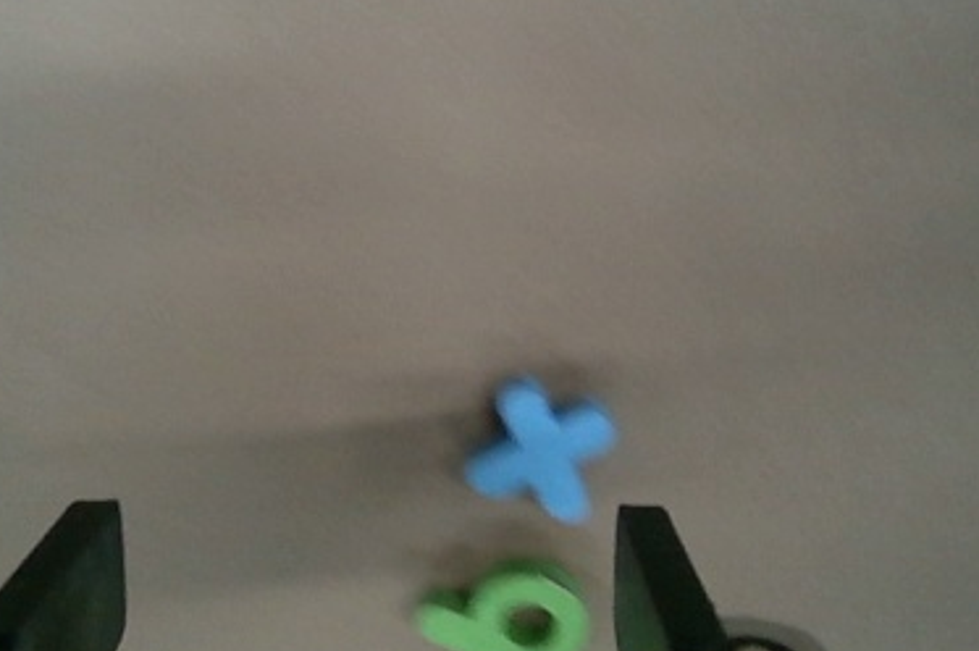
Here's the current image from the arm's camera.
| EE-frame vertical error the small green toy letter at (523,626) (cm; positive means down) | 3.4 |
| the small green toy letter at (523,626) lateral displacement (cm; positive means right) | 3.0 |
